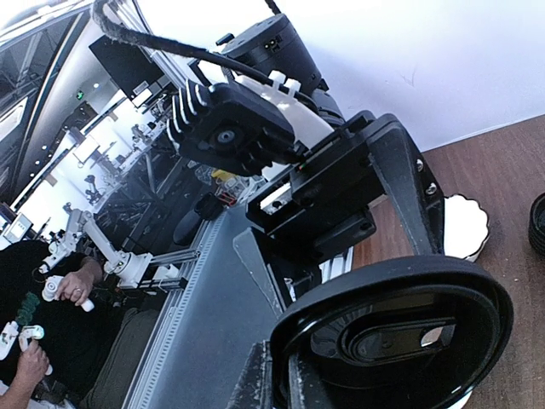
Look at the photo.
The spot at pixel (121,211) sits 308 cm from the camera.
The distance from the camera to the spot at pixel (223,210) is 98 cm.
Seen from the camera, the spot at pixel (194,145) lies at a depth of 11 cm.
